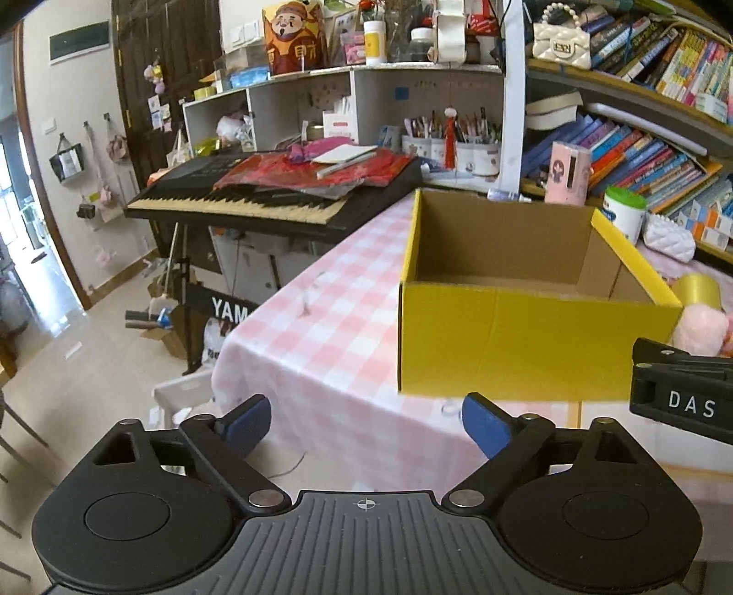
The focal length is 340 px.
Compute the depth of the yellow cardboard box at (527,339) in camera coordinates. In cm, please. 23.0 cm
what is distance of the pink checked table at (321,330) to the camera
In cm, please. 36.8 cm
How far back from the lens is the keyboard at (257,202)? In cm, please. 65.6 cm
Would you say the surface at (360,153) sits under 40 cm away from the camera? no
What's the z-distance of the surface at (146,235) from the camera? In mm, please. 2060 mm
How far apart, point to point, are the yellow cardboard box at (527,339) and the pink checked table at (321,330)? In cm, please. 21.6 cm
